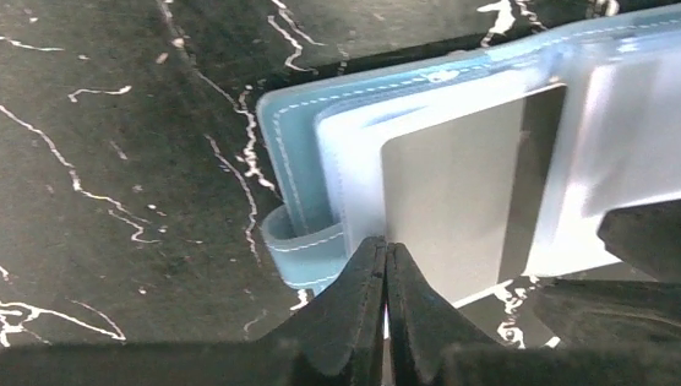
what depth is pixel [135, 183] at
Looks like 14.5 centimeters.
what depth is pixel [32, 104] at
Looks like 12.5 centimeters.
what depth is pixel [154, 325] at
Looks like 18.8 centimeters.
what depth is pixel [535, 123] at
Looks like 14.2 centimeters.
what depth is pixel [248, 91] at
Looks like 13.1 centimeters.
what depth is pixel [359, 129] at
Looks like 13.0 centimeters.
